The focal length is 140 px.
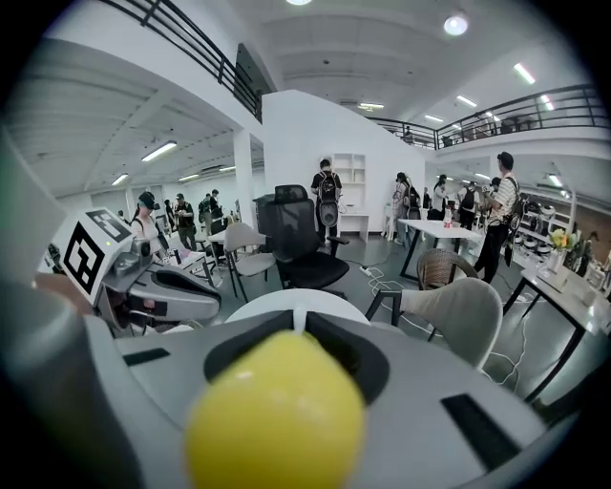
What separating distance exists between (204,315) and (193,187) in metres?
7.106

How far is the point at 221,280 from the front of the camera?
1.984m

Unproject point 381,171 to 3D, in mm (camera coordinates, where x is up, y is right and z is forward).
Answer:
(1544, 1730, 2801)

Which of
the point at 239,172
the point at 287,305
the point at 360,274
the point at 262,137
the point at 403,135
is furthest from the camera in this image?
the point at 403,135

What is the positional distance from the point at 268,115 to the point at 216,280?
11.915 ft

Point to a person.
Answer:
(496, 211)

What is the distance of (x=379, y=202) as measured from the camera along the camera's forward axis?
9.940ft

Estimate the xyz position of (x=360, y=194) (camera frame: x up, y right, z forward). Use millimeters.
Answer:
(1021, 1248, 2968)

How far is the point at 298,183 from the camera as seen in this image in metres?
3.090

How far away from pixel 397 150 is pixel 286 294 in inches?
149.67

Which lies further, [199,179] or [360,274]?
[199,179]

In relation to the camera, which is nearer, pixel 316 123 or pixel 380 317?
pixel 380 317

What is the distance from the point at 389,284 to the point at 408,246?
5.061ft

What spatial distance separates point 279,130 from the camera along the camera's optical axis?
2.767 meters

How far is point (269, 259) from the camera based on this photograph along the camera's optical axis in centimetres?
138.7

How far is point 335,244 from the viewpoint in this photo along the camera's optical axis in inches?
52.37

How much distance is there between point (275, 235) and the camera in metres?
1.338

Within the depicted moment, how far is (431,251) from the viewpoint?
840 mm
